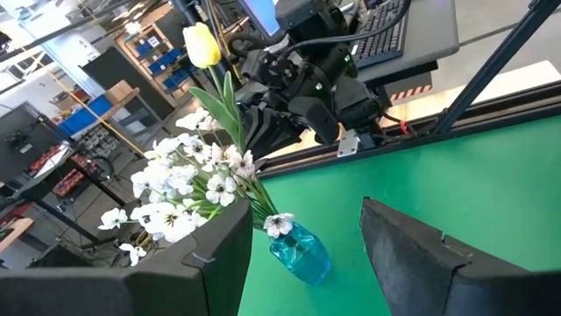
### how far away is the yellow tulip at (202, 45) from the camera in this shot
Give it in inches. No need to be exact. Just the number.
13

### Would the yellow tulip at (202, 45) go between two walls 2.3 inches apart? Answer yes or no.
yes

